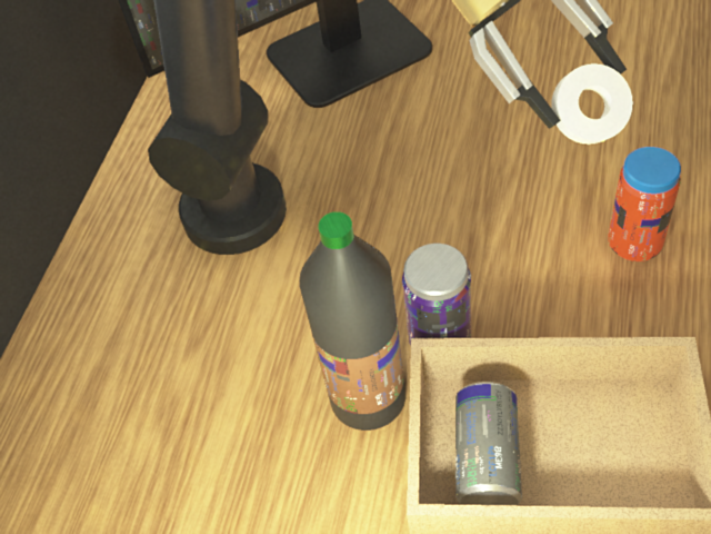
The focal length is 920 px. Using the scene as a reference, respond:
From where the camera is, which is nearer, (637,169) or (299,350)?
(637,169)

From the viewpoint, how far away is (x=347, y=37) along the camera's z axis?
1394mm

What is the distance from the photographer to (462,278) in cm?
96.3

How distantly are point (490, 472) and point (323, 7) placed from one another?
2.428 ft

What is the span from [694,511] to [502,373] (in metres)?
0.254

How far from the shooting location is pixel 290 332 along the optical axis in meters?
1.115

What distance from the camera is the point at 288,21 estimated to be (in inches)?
57.84

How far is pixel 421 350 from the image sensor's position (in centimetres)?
100.2

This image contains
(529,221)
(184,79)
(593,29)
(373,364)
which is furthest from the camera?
(529,221)

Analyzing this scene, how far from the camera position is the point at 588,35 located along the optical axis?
2.820 feet

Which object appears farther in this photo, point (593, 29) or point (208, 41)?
point (208, 41)

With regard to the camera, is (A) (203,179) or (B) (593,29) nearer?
(B) (593,29)

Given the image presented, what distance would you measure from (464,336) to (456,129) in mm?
369

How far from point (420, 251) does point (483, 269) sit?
17.6 centimetres

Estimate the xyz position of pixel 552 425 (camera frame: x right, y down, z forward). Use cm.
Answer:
(21.6, 17.3, 100.3)

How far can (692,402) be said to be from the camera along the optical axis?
0.938 m

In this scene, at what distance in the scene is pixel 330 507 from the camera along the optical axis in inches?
38.43

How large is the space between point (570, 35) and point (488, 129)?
232 millimetres

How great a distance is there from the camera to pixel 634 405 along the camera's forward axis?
1.007m

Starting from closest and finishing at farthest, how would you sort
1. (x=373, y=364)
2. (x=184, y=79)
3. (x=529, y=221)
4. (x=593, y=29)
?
(x=593, y=29) → (x=373, y=364) → (x=184, y=79) → (x=529, y=221)

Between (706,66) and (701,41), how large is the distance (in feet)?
0.174

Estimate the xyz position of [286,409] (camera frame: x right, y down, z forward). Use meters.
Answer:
(-0.080, 0.164, 1.052)

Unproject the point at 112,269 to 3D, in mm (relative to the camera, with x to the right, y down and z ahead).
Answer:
(-319, 4, 1202)
